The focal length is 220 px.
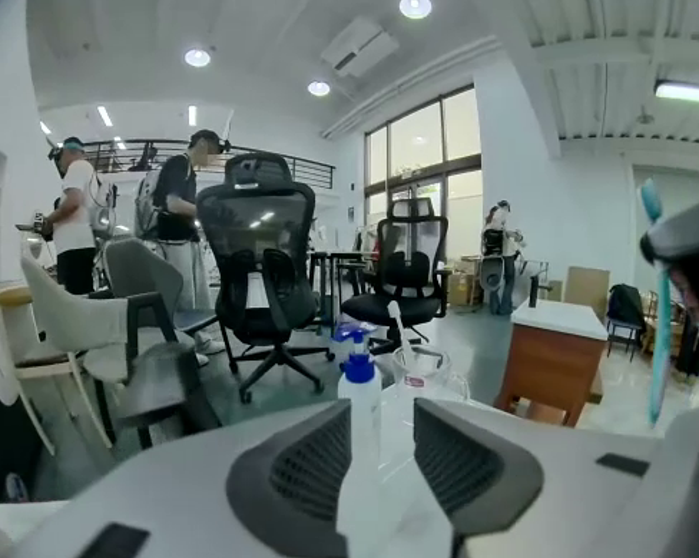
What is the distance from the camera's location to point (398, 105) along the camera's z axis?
4.608 meters

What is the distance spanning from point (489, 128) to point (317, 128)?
4.986 m

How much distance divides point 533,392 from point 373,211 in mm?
5614

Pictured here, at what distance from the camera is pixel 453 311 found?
279.7 centimetres

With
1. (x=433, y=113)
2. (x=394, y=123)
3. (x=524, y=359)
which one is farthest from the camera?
(x=394, y=123)

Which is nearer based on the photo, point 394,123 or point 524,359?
point 524,359

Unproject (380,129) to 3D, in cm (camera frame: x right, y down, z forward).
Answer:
(76.9, -428.2, 547.8)

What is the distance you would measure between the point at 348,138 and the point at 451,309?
595.6cm

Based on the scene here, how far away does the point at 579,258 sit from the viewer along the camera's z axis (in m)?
2.051

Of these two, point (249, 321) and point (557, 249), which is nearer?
point (249, 321)

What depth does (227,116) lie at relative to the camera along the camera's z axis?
475.8 centimetres

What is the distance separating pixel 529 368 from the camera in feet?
2.357

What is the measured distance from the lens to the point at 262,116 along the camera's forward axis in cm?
517.6

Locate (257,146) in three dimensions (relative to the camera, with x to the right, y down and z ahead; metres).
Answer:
(-2.613, -3.655, 5.392)

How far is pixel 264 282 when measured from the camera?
92.8cm

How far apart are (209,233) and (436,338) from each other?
188.6 centimetres

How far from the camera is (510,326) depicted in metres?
2.001
